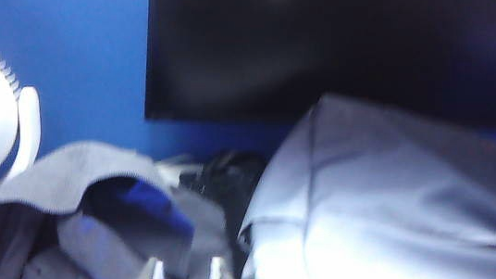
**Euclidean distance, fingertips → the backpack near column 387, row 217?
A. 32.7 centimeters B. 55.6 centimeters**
A. 32.7 centimeters

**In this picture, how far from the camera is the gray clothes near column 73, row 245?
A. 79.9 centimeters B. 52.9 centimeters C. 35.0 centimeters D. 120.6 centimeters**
C. 35.0 centimeters

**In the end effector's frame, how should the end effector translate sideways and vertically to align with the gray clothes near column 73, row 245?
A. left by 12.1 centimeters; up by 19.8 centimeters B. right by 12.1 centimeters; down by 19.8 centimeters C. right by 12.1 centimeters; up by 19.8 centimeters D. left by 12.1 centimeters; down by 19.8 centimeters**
D. left by 12.1 centimeters; down by 19.8 centimeters

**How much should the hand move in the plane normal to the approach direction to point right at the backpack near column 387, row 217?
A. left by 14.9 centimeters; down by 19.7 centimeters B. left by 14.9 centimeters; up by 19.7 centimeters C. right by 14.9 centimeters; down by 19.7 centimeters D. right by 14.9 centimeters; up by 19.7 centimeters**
C. right by 14.9 centimeters; down by 19.7 centimeters

